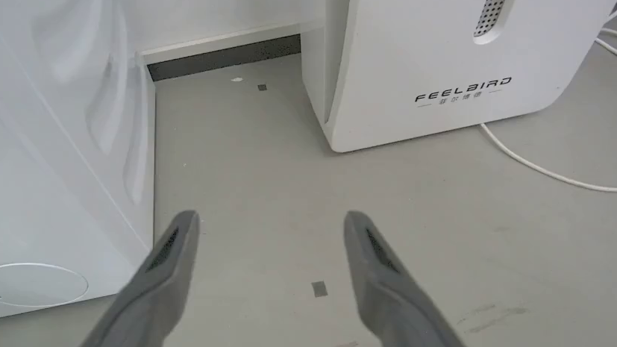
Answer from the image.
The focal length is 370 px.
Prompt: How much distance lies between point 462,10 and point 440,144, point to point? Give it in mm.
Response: 234 mm

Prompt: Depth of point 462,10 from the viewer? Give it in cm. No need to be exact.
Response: 46 cm

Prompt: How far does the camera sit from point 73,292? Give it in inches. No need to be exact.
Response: 16 in

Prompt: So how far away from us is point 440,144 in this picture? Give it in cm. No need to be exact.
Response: 64 cm

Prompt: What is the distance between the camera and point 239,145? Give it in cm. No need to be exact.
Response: 66 cm

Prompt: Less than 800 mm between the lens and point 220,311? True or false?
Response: true

